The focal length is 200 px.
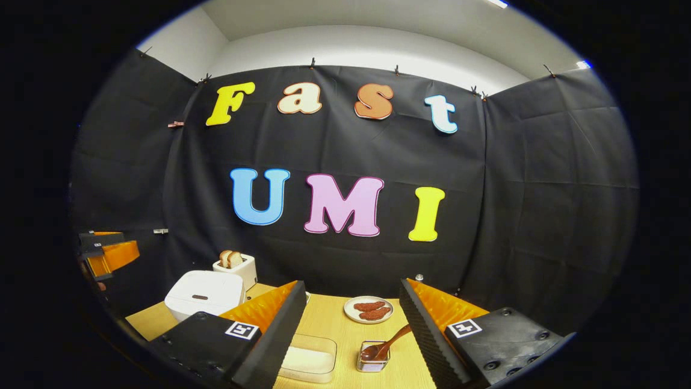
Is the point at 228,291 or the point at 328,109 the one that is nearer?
the point at 228,291

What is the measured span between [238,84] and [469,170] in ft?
4.99

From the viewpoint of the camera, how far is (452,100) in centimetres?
91.3

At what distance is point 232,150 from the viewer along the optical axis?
0.90 m

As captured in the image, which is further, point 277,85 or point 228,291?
point 277,85

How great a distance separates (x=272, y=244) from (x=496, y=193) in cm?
121.8

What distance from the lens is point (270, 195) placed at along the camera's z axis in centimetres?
89.8

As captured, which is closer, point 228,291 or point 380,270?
point 228,291

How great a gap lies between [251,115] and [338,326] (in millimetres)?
1207

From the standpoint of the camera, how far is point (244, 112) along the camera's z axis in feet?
2.97

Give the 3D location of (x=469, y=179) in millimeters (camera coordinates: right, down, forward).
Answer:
(666, -93, 886)

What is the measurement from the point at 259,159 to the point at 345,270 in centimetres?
76.1

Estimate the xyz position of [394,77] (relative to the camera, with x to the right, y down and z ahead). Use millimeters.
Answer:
(284, -789, 926)

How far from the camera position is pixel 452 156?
2.958 ft

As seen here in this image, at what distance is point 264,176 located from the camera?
899 mm

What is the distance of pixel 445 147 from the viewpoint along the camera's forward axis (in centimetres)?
90.4

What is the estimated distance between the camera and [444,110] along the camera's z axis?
906 mm
